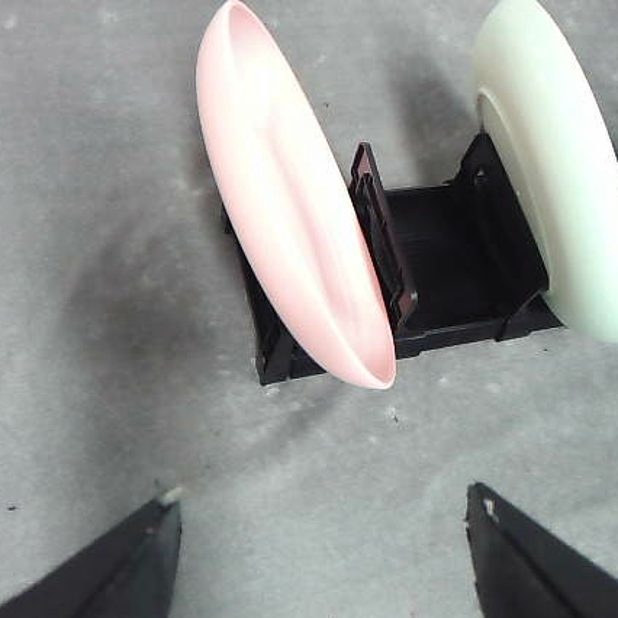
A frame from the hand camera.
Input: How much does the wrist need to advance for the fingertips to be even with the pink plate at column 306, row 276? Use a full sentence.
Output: For the fingertips to be even with the pink plate at column 306, row 276, the arm must advance 14.5 cm.
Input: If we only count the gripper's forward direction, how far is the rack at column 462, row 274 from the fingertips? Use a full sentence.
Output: The approach depth from the fingertips to the rack at column 462, row 274 is about 32.9 cm.
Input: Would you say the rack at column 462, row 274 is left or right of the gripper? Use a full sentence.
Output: The side of the gripper that the rack at column 462, row 274 is on is the right.
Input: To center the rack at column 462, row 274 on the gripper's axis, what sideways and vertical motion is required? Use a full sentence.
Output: Aligning the claw with the rack at column 462, row 274 in the gripper's own frame takes 9.1 cm right and 3.8 cm down.
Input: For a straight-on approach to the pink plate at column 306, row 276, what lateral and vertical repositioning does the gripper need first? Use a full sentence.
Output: The alignment correction needed for the pink plate at column 306, row 276 in the gripper frame is 0.9 cm left and 0.8 cm up.
